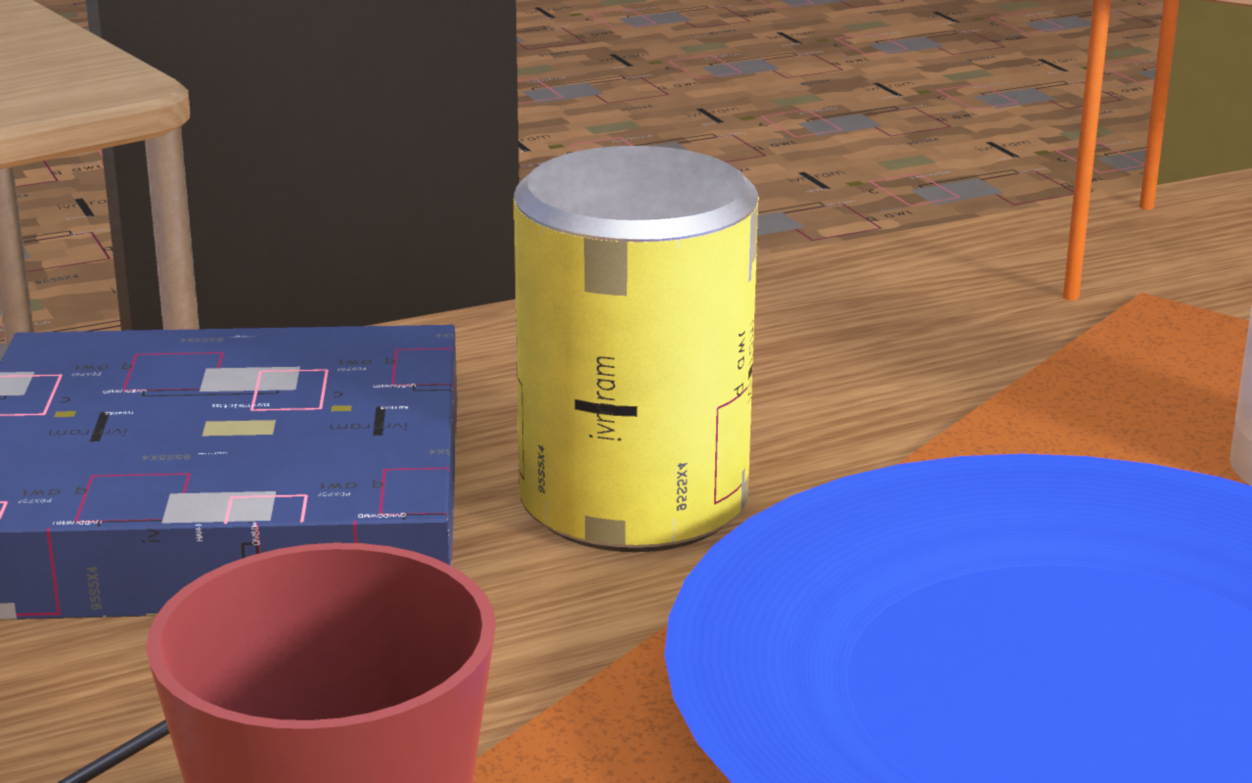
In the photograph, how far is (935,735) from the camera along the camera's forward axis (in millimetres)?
556

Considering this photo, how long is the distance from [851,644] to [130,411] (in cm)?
24.4

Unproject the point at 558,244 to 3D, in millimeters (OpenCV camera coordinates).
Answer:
(-20, -43, 614)

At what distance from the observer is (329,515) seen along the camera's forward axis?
2.009 feet

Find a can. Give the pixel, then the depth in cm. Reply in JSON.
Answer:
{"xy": [635, 345], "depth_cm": 61.9}

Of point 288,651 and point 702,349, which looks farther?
point 702,349

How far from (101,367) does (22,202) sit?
6.836ft

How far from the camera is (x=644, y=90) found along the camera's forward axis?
3.12 meters

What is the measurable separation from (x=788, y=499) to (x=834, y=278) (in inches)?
8.83

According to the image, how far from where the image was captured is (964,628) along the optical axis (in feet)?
1.98

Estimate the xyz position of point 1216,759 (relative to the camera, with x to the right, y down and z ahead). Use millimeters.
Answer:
(153, 95, 547)

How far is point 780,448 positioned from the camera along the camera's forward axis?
719 mm

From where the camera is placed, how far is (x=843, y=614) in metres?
0.61

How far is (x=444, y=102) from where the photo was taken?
6.955 feet

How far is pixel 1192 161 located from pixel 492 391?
2033 millimetres

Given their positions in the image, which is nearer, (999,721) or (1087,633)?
(999,721)

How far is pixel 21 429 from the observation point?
2.169 ft

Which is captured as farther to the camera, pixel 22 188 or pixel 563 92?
pixel 563 92
